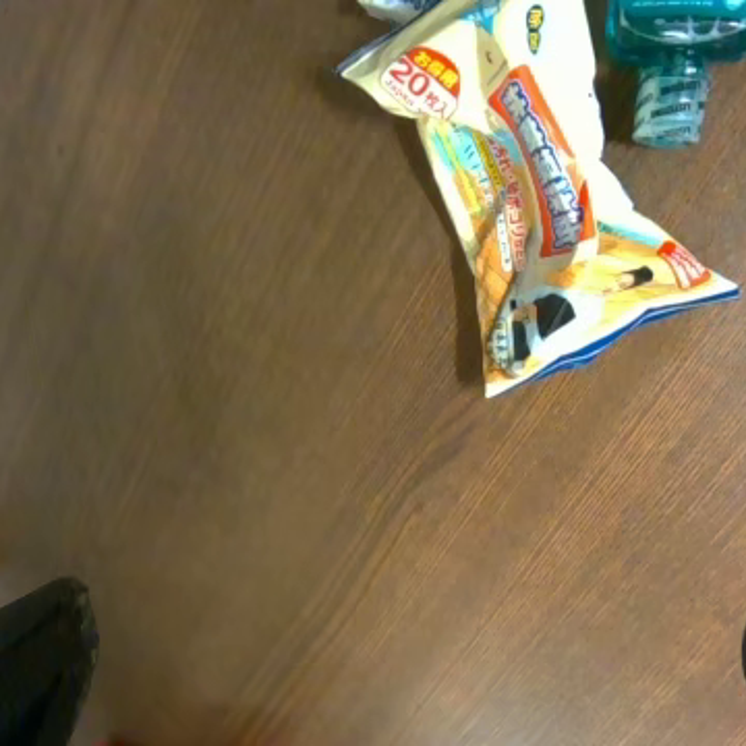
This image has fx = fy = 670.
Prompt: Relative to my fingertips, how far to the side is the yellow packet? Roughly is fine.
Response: right by 3 centimetres

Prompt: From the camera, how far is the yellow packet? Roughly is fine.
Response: 31 centimetres

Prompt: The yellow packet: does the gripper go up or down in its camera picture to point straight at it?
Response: up

